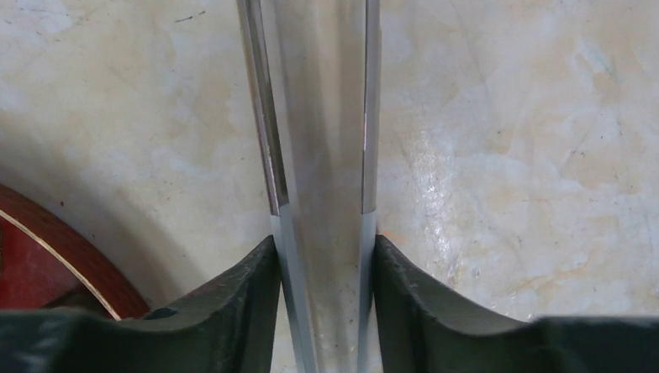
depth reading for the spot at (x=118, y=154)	0.15 metres
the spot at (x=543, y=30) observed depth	0.14 metres
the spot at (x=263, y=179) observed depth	0.15 metres
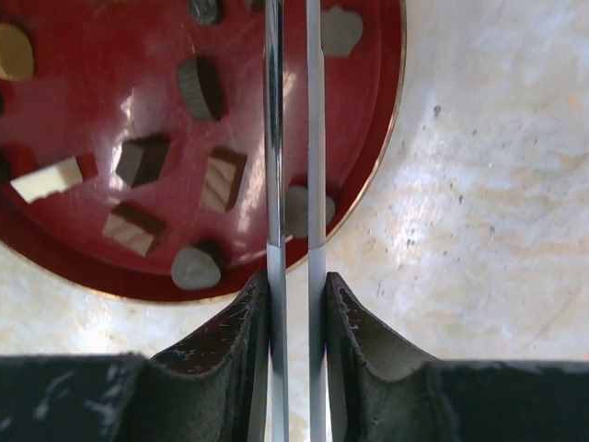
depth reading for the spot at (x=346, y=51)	0.21 metres
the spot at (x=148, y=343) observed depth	0.32 metres
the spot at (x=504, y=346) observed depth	0.27 metres
